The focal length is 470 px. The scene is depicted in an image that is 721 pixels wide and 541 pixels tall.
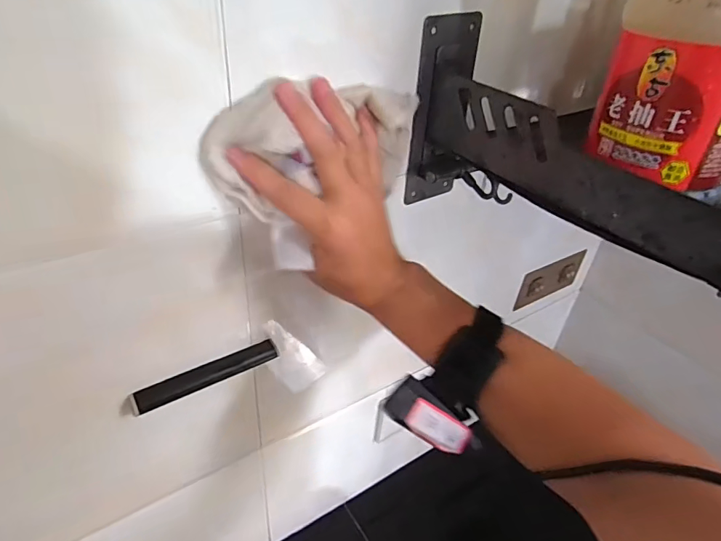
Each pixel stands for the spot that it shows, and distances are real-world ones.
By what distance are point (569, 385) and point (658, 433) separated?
0.053 metres

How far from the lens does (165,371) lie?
0.381 metres

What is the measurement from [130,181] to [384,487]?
0.565m

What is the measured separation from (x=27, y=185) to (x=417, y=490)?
0.601 metres

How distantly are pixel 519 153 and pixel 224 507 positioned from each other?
1.925 ft

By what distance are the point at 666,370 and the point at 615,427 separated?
0.505m

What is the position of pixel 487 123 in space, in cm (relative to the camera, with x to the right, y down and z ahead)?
(9.3, -10.8, 34.7)

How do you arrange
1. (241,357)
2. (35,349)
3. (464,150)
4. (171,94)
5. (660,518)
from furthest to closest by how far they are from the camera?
(241,357) > (464,150) > (35,349) > (171,94) > (660,518)

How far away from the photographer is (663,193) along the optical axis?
0.262 m

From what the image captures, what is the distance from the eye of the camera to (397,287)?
0.353 meters

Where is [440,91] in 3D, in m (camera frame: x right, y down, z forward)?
(0.063, -0.143, 0.376)

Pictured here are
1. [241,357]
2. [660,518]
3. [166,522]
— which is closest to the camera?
[660,518]

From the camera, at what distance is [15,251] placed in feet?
0.899

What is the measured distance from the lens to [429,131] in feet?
1.316

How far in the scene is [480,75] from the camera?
0.401 m

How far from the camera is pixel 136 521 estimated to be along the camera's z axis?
0.571m

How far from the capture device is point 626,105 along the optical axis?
28.0 centimetres

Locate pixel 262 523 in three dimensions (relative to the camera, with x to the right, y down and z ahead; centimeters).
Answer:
(-13.6, 35.0, 64.7)

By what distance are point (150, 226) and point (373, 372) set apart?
0.327m

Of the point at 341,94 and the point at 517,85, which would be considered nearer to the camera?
the point at 341,94

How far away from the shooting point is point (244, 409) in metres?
0.466

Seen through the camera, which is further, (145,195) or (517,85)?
(517,85)

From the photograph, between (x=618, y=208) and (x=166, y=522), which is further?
(x=166, y=522)
